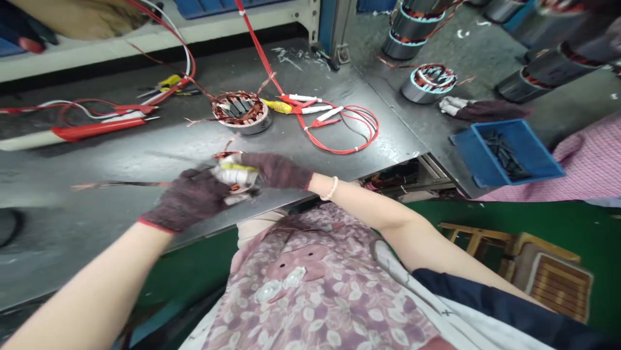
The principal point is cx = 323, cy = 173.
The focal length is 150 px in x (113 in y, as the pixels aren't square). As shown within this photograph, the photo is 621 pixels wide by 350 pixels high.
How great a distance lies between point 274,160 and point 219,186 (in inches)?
4.52

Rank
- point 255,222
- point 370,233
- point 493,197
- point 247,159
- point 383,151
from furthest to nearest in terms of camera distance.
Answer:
point 493,197, point 255,222, point 383,151, point 370,233, point 247,159

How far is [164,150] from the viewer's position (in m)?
0.368

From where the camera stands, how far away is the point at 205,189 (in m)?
0.247

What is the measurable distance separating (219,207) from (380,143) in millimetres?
402

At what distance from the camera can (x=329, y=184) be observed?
0.896 feet

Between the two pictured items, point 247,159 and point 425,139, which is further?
point 425,139

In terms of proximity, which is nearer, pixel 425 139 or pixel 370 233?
pixel 370 233

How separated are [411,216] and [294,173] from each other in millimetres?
215

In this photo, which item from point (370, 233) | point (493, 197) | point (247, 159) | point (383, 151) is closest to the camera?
point (247, 159)

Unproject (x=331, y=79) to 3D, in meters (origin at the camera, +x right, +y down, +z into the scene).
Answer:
(0.025, -0.368, 0.448)

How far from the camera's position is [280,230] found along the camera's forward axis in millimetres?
404

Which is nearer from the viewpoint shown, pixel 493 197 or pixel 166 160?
pixel 166 160

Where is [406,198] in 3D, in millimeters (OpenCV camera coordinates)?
(365, 142, 657)

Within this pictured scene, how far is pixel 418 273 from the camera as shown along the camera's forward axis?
0.569 feet

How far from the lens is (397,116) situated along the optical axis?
16.89 inches

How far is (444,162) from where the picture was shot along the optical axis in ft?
1.288

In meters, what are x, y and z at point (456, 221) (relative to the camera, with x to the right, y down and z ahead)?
(1.001, 0.474, 1.135)

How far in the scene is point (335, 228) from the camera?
397 millimetres

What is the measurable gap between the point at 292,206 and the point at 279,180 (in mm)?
757

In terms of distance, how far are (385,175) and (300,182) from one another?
2.572ft

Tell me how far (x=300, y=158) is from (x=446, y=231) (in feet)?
4.032

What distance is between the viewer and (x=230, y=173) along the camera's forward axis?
0.710 ft
